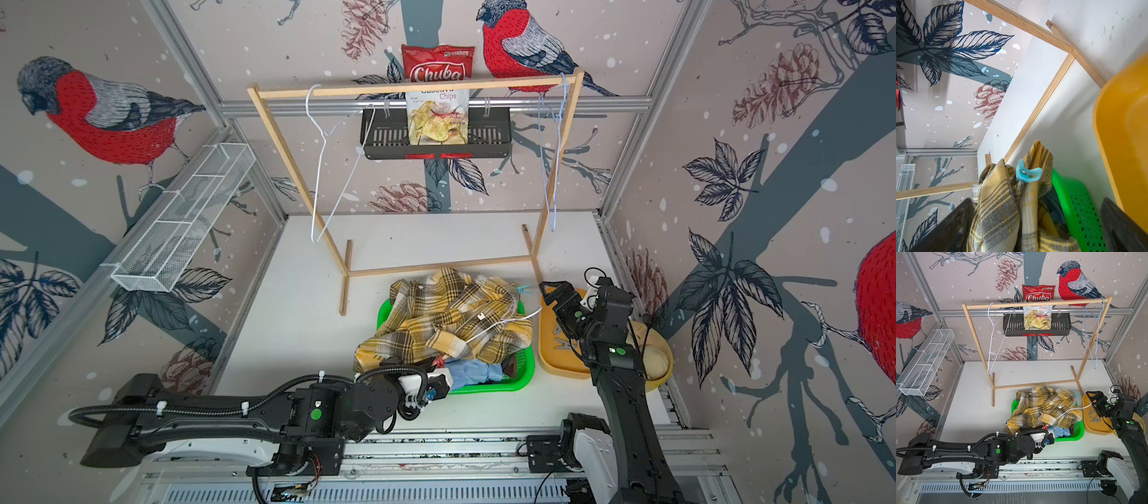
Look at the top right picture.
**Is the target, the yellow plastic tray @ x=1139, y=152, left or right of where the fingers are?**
right

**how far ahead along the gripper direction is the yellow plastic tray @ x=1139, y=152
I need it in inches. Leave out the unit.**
3.6

